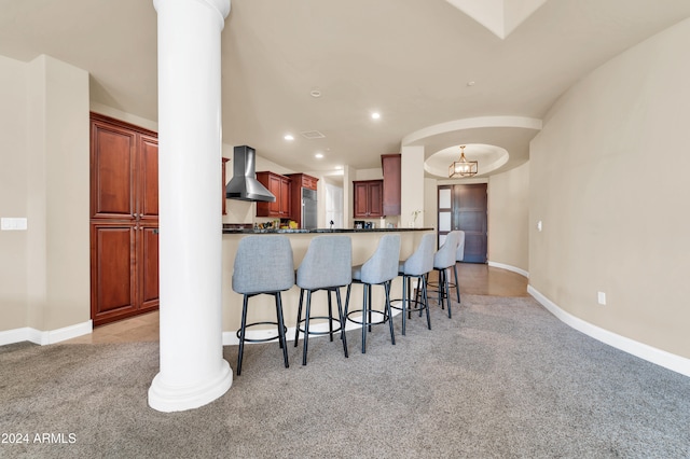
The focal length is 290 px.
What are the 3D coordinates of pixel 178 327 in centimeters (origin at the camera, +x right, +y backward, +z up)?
(-98, -169, -57)

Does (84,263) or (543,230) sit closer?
(84,263)

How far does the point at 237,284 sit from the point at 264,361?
68 cm

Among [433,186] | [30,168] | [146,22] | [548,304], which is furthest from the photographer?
[433,186]

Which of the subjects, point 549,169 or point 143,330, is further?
point 549,169

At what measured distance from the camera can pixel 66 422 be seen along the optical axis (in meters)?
1.53

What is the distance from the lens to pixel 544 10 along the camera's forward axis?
2.10 m

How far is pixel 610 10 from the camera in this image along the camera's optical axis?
6.84 ft

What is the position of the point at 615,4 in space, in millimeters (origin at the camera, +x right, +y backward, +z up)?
(1916, -2039, 1595)

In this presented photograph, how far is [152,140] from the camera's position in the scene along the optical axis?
355cm

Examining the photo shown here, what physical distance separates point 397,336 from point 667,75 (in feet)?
9.95

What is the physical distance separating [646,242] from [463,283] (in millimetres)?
3075

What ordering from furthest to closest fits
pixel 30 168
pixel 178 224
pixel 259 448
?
pixel 30 168 → pixel 178 224 → pixel 259 448

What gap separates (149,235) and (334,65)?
2951 mm

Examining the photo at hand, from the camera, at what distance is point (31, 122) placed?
8.79 ft

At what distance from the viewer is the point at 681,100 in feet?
7.06

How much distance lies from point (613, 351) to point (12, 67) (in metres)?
5.94

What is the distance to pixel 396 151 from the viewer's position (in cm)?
572

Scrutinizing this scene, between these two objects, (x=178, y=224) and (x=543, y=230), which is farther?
(x=543, y=230)

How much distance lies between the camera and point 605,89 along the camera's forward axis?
2.73 metres

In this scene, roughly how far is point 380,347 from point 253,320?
115cm

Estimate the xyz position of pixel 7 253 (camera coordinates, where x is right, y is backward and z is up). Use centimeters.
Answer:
(-309, -262, -22)

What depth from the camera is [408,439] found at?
1417 mm
